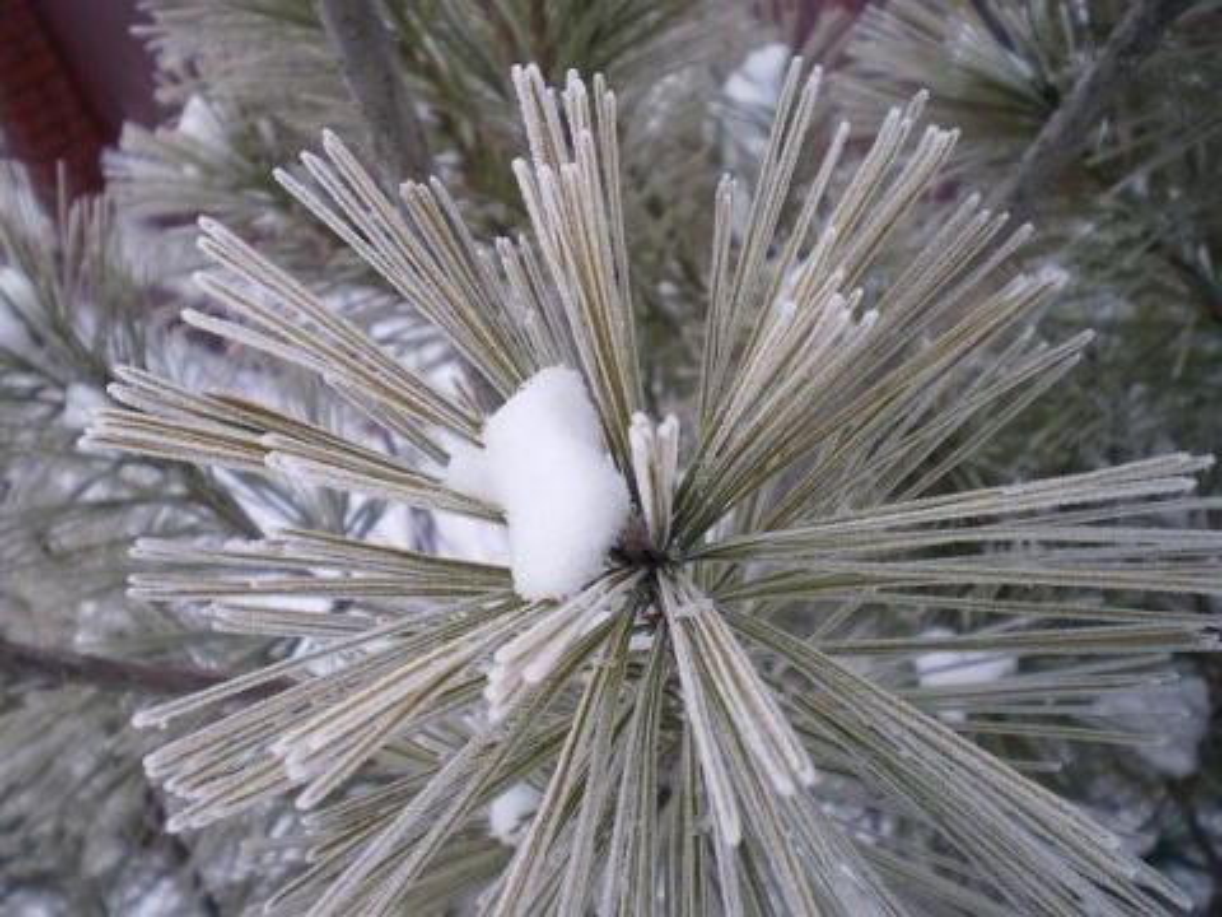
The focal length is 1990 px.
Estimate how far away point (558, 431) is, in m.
0.30
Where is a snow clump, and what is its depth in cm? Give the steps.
Pixel: (548, 485)
Endpoints: (530, 378), (568, 597)
Span in pixels = √((568 − 530)² + (597 − 378)²) = 222 px
True span ≈ 3.3 cm
Depth = focal length × true span / span in pixels = 1990 × 3.3 / 222 = 29.6 cm
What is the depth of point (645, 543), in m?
0.30
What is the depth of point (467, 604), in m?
0.30
